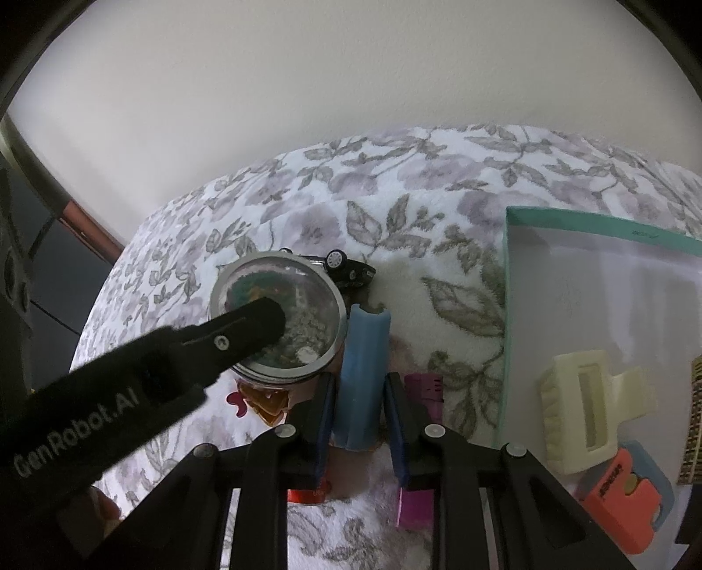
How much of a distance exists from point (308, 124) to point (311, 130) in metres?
0.010

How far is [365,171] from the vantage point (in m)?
0.252

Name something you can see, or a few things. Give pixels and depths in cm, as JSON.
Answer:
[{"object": "jar", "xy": [311, 318], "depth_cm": 12.9}]

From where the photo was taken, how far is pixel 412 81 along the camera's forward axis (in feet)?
0.760

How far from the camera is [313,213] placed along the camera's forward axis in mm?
228

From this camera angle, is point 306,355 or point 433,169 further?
point 433,169

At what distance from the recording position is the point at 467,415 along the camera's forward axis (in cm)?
12.1

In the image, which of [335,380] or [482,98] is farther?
[482,98]

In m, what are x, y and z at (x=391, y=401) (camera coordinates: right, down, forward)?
(0.014, 0.036, 0.101)

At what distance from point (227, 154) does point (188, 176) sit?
15.8 cm

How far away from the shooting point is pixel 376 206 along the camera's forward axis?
8.15 inches

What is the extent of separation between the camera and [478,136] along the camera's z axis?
22.5 centimetres

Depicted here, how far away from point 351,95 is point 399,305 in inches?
11.67

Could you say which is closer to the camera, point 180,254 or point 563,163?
point 563,163

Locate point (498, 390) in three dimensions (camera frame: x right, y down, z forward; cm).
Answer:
(7.4, 4.2, 12.1)

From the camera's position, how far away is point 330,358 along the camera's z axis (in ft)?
0.388

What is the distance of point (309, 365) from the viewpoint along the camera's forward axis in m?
0.114

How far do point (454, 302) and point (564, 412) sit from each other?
9.1cm
